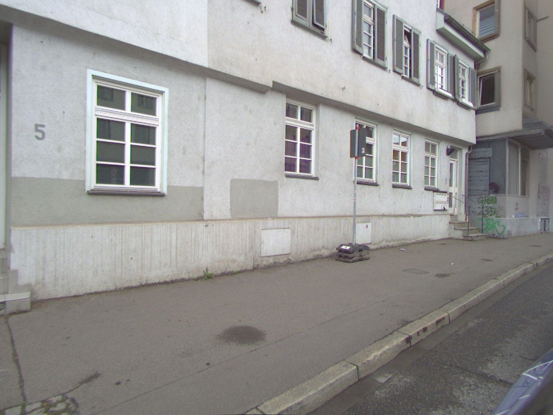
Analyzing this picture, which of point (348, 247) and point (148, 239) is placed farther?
point (348, 247)

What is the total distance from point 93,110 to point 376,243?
7564mm

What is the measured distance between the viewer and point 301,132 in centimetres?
778

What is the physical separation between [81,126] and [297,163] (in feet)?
14.7

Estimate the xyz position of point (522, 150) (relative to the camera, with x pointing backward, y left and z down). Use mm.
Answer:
(-14461, -9927, -2240)

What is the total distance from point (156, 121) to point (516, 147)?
14059 mm

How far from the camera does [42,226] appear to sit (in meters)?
4.25

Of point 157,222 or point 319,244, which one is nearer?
point 157,222

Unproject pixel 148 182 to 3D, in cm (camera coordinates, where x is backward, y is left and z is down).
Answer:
(-540, 206, -39)

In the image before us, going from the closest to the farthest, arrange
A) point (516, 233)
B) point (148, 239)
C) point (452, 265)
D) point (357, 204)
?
point (148, 239) < point (452, 265) < point (357, 204) < point (516, 233)

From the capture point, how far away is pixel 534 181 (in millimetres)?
14699

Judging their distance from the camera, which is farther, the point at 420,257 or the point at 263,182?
the point at 420,257

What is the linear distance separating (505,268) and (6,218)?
9032 mm

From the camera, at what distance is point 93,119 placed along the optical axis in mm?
4806

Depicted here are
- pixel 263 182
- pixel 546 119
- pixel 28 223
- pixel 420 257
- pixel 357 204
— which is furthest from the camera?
pixel 546 119

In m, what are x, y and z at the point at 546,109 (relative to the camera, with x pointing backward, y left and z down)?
(-15.39, -11.59, -4.04)

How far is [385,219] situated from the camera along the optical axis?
9.85 metres

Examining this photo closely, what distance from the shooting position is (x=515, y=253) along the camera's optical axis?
9529 mm

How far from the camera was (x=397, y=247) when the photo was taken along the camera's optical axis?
32.9ft

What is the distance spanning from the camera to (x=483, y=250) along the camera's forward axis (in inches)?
393

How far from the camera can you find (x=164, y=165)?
18.1ft

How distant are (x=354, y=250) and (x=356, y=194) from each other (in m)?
1.25

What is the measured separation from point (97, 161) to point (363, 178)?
265 inches
